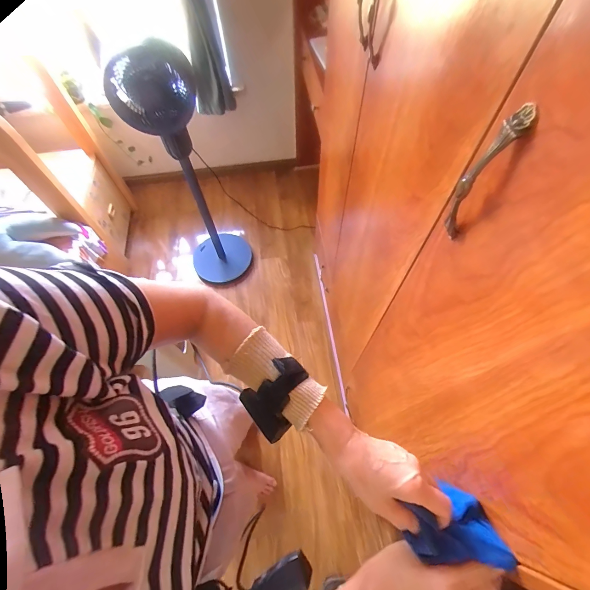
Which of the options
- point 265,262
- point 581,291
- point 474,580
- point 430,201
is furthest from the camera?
point 265,262

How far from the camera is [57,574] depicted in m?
0.174

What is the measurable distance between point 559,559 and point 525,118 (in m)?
0.362

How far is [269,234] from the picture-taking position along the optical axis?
1866 millimetres

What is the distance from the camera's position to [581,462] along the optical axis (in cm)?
23.7

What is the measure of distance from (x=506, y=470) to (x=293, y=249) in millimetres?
1685

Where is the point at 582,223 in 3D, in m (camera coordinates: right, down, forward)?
(0.192, -0.048, 0.210)

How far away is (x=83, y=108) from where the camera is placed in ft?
5.108

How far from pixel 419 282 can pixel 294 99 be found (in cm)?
190.0

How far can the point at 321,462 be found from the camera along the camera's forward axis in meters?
1.227

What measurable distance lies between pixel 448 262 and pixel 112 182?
1.987m

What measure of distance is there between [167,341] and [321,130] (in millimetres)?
1101

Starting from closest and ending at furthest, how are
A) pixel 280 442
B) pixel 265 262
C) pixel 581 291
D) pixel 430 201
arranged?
1. pixel 581 291
2. pixel 430 201
3. pixel 280 442
4. pixel 265 262

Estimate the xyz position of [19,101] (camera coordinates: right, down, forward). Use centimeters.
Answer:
(-113.3, -79.3, 128.9)

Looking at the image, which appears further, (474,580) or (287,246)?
(287,246)

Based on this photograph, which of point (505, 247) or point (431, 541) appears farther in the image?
point (431, 541)

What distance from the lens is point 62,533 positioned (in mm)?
180

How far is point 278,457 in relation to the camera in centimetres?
127.1

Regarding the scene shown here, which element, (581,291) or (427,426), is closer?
(581,291)

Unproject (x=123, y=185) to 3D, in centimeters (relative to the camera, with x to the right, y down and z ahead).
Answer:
(-100.8, -64.6, 185.0)

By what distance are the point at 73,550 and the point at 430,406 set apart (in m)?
0.453

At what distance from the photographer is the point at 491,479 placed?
34.8 centimetres

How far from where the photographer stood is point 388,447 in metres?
0.346
